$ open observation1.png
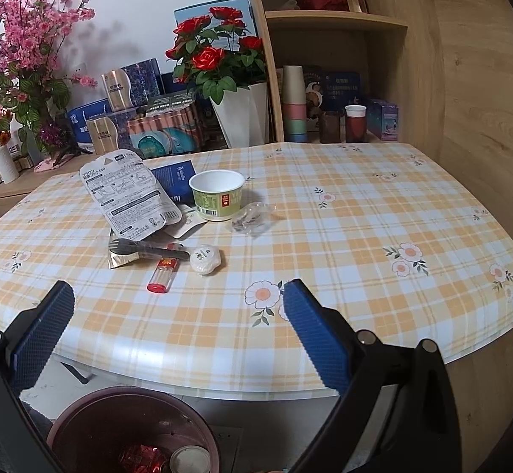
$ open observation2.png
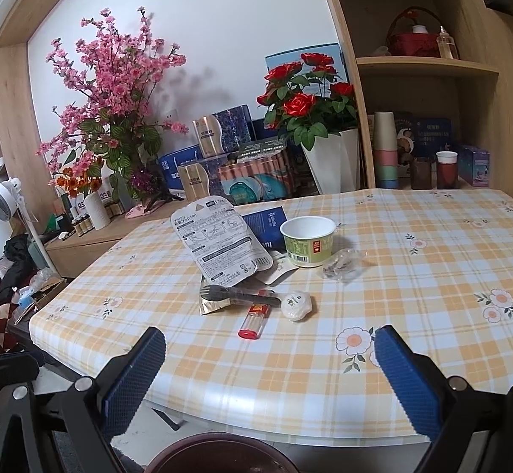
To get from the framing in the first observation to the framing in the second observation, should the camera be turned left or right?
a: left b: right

a

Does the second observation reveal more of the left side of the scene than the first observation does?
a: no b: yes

b

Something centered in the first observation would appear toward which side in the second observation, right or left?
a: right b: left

a

